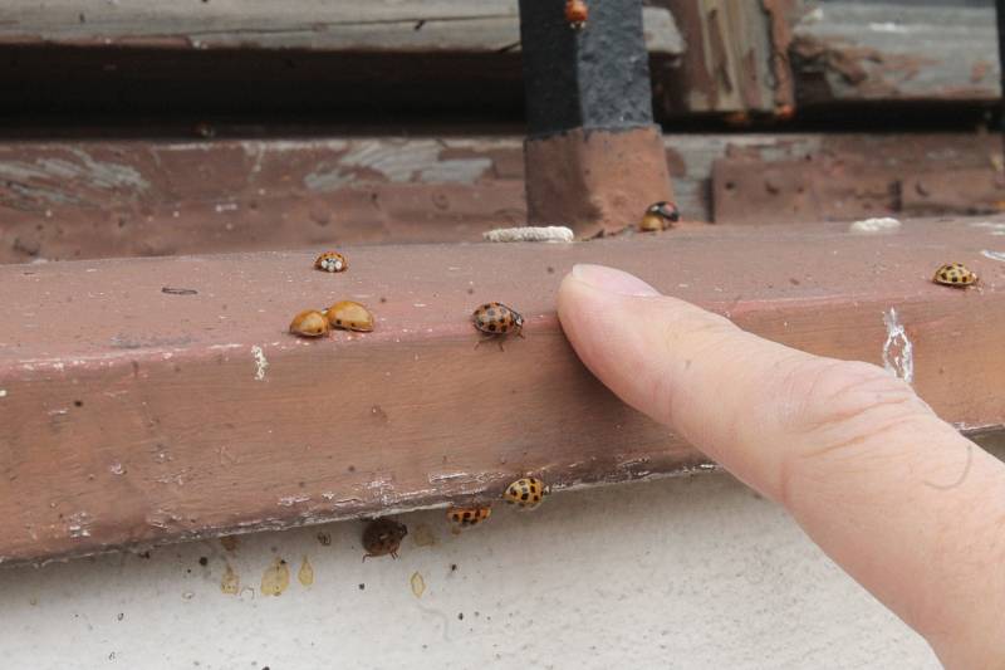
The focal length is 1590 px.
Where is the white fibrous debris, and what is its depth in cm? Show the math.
Pixel: (530, 234)
Opposite edges: (483, 234), (573, 234)
Span in the image = 573 − 483 = 90 px
Real span ≈ 1.4 cm
Depth = focal length × real span ÷ span in the image = 1590 × 1.4 ÷ 90 = 24.7 cm
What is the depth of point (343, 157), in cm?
30.7
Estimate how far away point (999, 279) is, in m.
0.223
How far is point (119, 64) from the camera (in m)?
0.283
